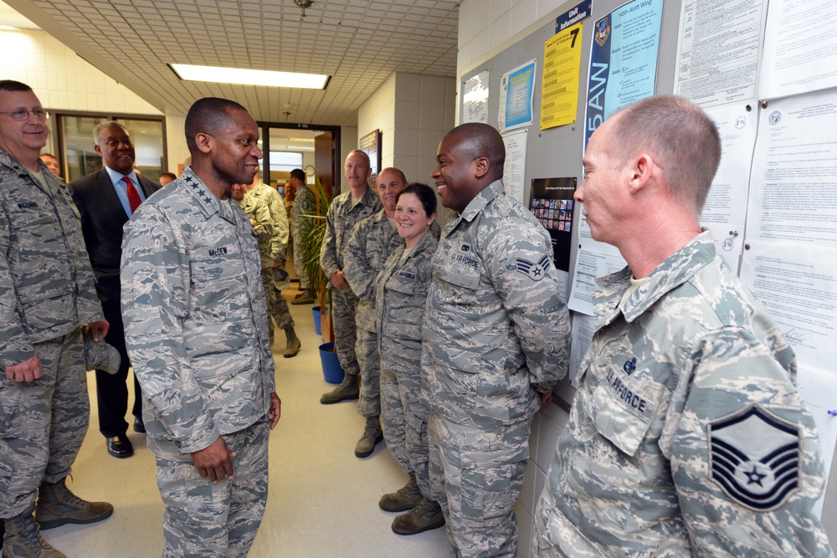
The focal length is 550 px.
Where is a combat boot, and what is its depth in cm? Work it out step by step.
Position in the image: (67, 507)
Opposite edges: (38, 502), (111, 513)
Span in pixels = sqrt((111 - 38)^2 + (513 - 502)^2) = 74 px
True span: about 29.6 cm
Distance = focal length * true span / span in pixels = 550 * 29.6 / 74 = 220.0 cm
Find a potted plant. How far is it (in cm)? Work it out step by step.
Position in the image: (318, 277)
Opposite edges: (315, 180), (331, 382)
Span in pixels = sqrt((331 - 315)^2 + (382 - 180)^2) = 203 px
True span: about 147.6 cm
Distance = focal length * true span / span in pixels = 550 * 147.6 / 203 = 399.9 cm
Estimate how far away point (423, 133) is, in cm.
416.3
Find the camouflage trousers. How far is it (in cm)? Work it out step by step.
Position in the image: (406, 423)
Opposite edges: (396, 373), (424, 495)
Span in pixels = sqrt((424 - 396)^2 + (495 - 373)^2) = 125 px
True span: about 52.7 cm
Distance = focal length * true span / span in pixels = 550 * 52.7 / 125 = 231.9 cm
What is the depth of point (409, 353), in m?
2.33
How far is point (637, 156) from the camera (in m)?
1.04
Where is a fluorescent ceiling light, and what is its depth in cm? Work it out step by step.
Position in the image: (249, 77)
Opposite edges: (169, 65), (326, 82)
Span in pixels = sqrt((326 - 169)^2 + (82 - 65)^2) = 158 px
True span: about 128.5 cm
Distance = focal length * true span / span in pixels = 550 * 128.5 / 158 = 447.3 cm
